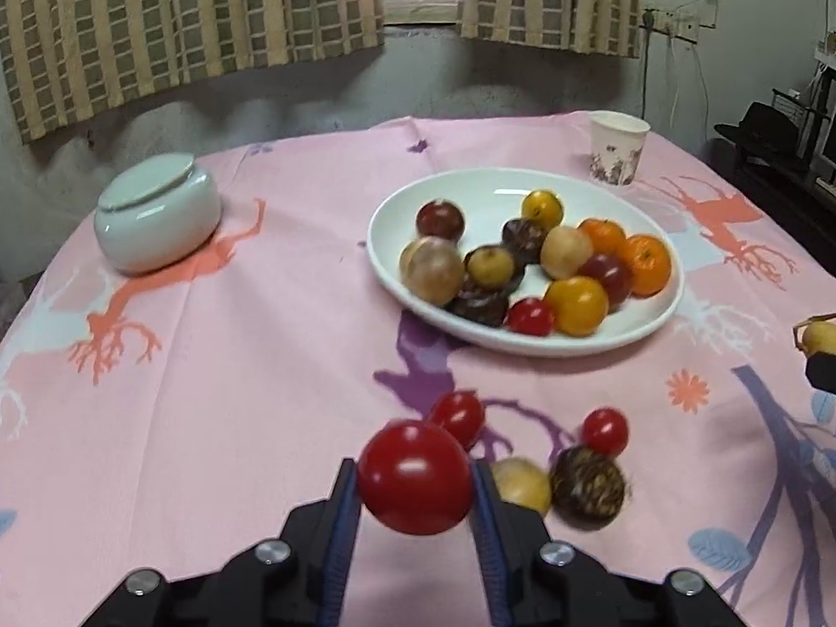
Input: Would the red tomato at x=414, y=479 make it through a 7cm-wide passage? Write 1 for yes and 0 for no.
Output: 1
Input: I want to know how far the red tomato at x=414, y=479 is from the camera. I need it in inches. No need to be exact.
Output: That's 4in.
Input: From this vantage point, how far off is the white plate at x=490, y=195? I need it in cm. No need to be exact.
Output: That's 41cm.
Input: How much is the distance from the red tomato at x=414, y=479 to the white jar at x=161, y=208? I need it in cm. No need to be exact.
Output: About 37cm, straight-line.
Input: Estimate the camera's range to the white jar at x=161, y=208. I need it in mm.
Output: Close to 337mm.
